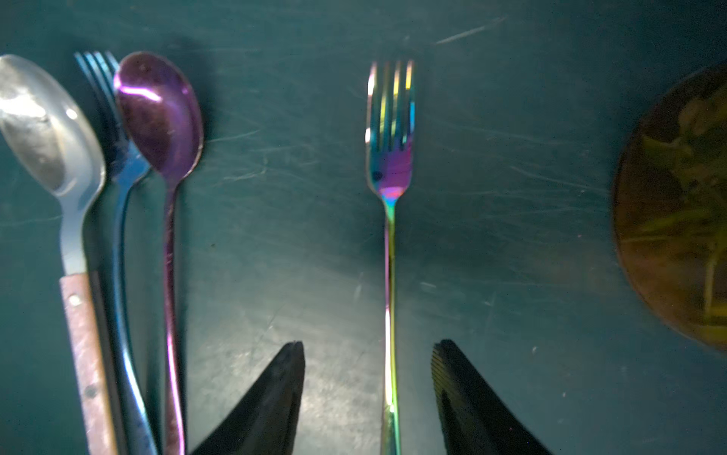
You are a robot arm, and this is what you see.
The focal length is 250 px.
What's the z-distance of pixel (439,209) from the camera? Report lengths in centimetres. 14.3 cm
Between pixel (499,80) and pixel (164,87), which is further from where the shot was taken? pixel (499,80)
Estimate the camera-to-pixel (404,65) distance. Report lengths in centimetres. 14.1 cm
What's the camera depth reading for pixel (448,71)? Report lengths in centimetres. 14.2 cm
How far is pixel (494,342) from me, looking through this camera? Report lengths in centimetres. 14.5 cm
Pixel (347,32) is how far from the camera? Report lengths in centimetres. 14.1 cm
